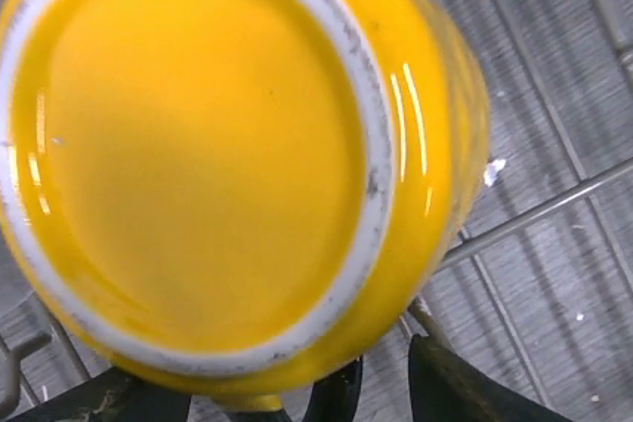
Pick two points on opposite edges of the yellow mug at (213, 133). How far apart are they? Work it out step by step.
Physical size ≈ 7.7 cm
Edges: (0, 14), (438, 259)
Apparent size = √((438 - 0)² + (259 - 14)²) = 502 px
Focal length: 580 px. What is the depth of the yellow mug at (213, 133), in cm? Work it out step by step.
Depth = focal length × physical size / apparent size = 580 × 7.7 / 502 = 8.9 cm
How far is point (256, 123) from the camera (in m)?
0.083
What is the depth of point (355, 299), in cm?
8.5
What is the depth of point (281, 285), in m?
0.088
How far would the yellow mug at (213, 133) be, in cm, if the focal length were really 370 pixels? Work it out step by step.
Depth = focal length × physical size / apparent size = 370 × 7.7 / 502 = 5.7 cm
